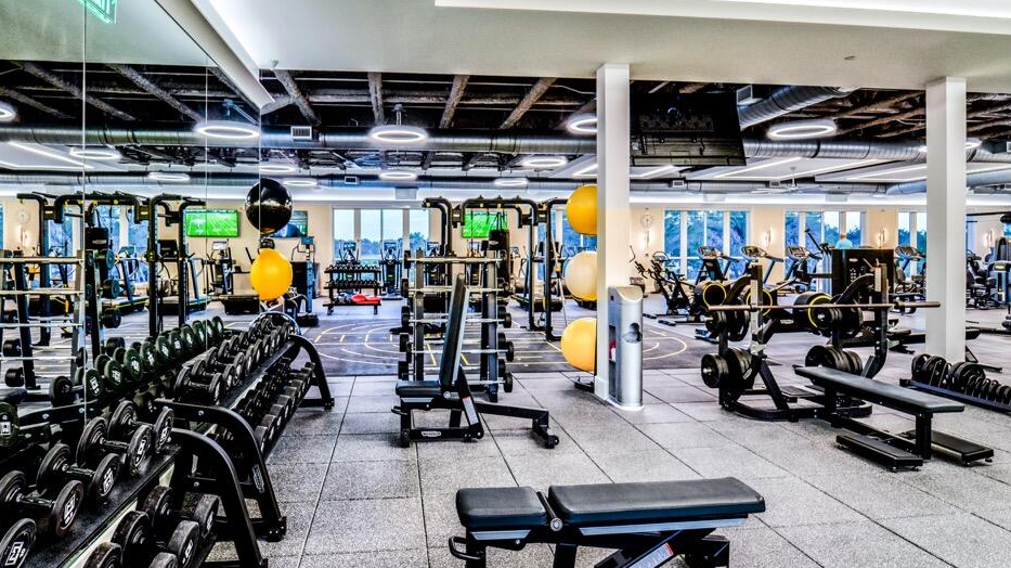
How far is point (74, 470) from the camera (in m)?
1.876
